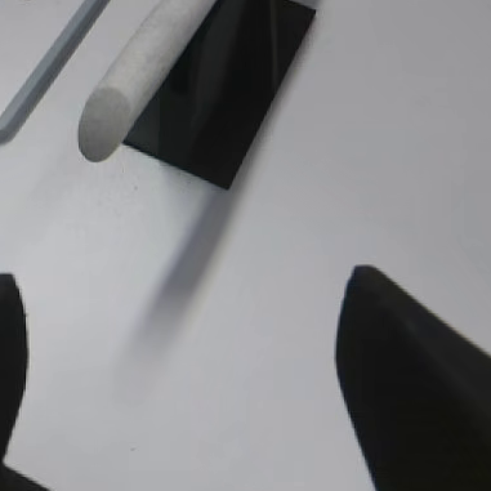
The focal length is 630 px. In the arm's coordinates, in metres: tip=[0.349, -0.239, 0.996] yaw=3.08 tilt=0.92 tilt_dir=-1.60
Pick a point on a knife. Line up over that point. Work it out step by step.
Knife: pixel (159, 40)
Spot straight below the gripper: (196, 449)
Gap right in the image ≈ -0.011 m
Gap up in the image ≈ 0.130 m
Image right, in the arm's axes = (cos(yaw), sin(yaw)) = (cos(3.08), sin(3.08)) = (-0.998, 0.062)
Image up, in the arm's axes = (-sin(yaw), cos(yaw)) = (-0.062, -0.998)
Move = gap right × image right + gap up × image up = -0.011 × (-0.998, 0.062) + 0.130 × (-0.062, -0.998) = (0.003, -0.130) m
New position = tip + move = (0.349, -0.239) + (0.003, -0.130) = (0.352, -0.369) m
Length of the move = √(0.003² + (-0.130)²) = 0.130 m
Lined up before moving (within 0.02 m)? 0.130 ≥ 0.02, so no
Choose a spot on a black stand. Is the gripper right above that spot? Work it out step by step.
Black stand: pixel (236, 98)
Spot straight below the gripper: (196, 449)
Gap right in the image ≈ 0.029 m
Gap up in the image ≈ 0.205 m
Image right, in the arm's axes = (cos(yaw), sin(yaw)) = (cos(3.08), sin(3.08)) = (-0.998, 0.062)
Image up, in the arm's axes = (-sin(yaw), cos(yaw)) = (-0.062, -0.998)
Move = gap right × image right + gap up × image up = 0.029 × (-0.998, 0.062) + 0.205 × (-0.062, -0.998) = (-0.042, -0.203) m
New position = tip + move = (0.349, -0.239) + (-0.042, -0.203) = (0.307, -0.442) m
Length of the move = √((-0.042)² + (-0.203)²) = 0.207 m
Lined up (within 0.02 m)? 0.207 ≥ 0.02, so no
